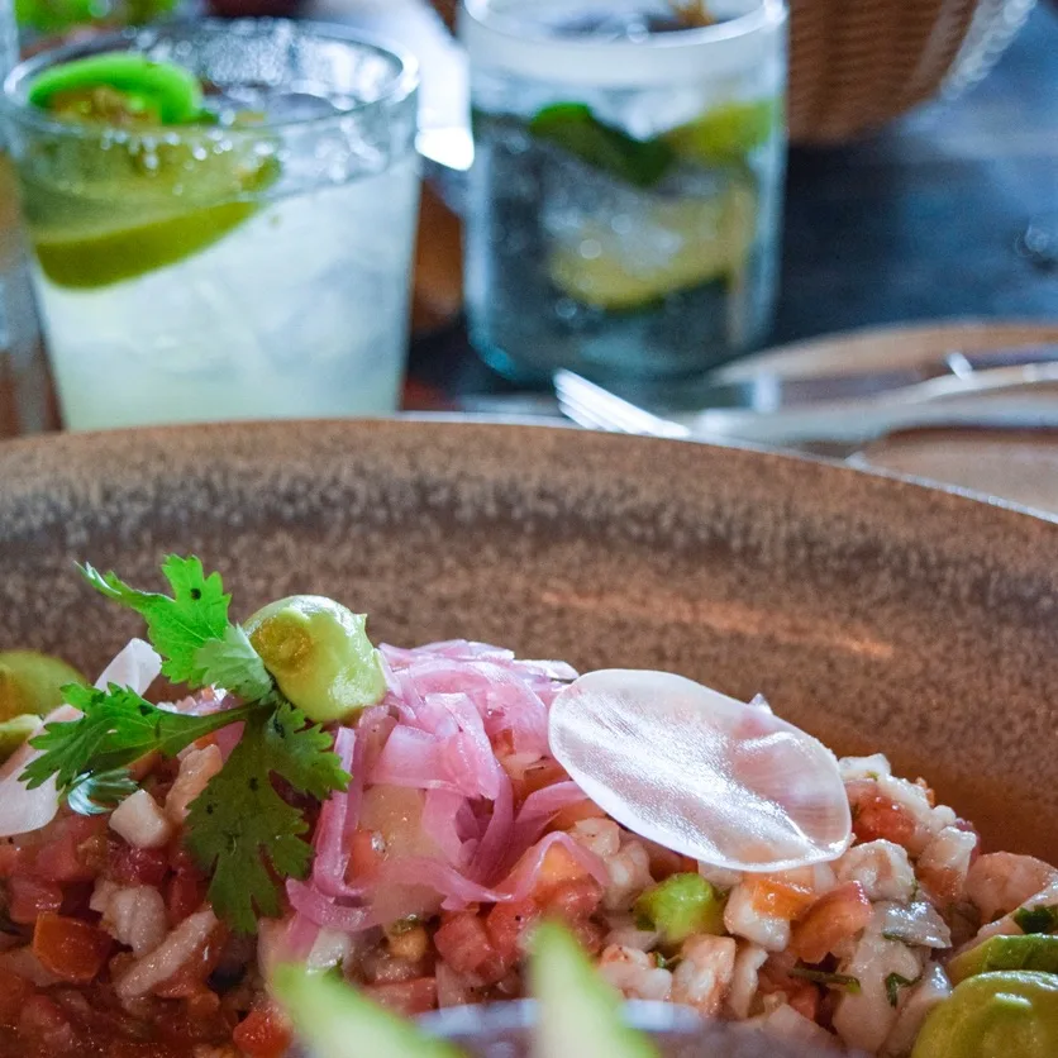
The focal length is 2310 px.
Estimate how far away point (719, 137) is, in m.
0.462
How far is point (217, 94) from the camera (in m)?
0.468
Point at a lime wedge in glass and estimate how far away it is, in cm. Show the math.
Location: (144, 218)
Opposite edges: (36, 253), (276, 175)
Size in the image = sqrt((276 - 36)**2 + (253 - 175)**2) = 252 px
Actual size ~ 4.5 cm
Depth = focal length * actual size / size in the image = 2310 * 4.5 / 252 = 41.2 cm
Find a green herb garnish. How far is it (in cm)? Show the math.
Location: (246, 778)
Opposite edges: (89, 566), (279, 913)
Size in the image = sqrt((279 - 89)**2 + (913 - 566)**2) = 396 px
Actual size ~ 5.1 cm
Depth = focal length * actual size / size in the image = 2310 * 5.1 / 396 = 29.8 cm
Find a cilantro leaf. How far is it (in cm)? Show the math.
Location: (114, 734)
Opposite edges: (25, 767), (258, 706)
Size in the image = sqrt((258 - 25)**2 + (767 - 706)**2) = 241 px
Actual size ~ 3.1 cm
Depth = focal length * actual size / size in the image = 2310 * 3.1 / 241 = 29.7 cm
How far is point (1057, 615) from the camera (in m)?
0.333
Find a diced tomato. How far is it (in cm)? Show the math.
Location: (70, 947)
Opposite edges: (33, 929), (104, 963)
Size in the image = sqrt((104 - 33)**2 + (963 - 929)**2) = 79 px
Actual size ~ 1.0 cm
Depth = focal length * actual size / size in the image = 2310 * 1.0 / 79 = 29.2 cm
